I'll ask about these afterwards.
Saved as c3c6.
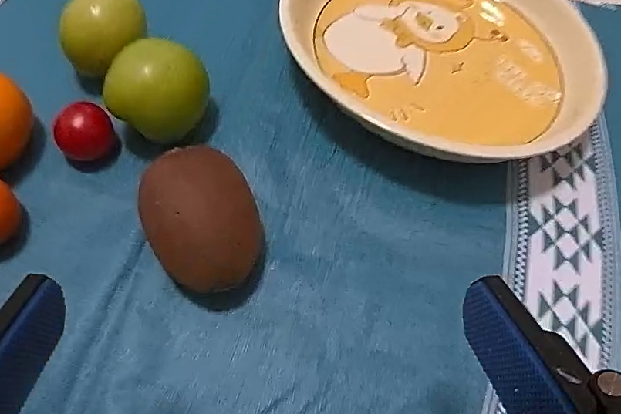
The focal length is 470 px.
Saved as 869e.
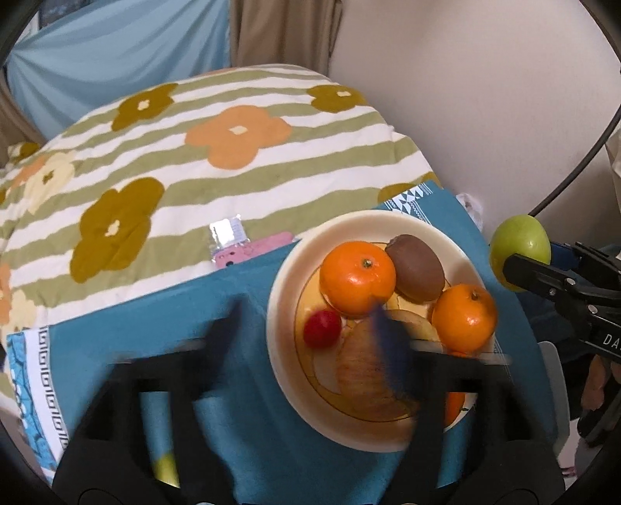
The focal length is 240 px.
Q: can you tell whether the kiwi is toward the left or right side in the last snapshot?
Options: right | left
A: right
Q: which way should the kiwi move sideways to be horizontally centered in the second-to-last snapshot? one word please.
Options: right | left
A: right
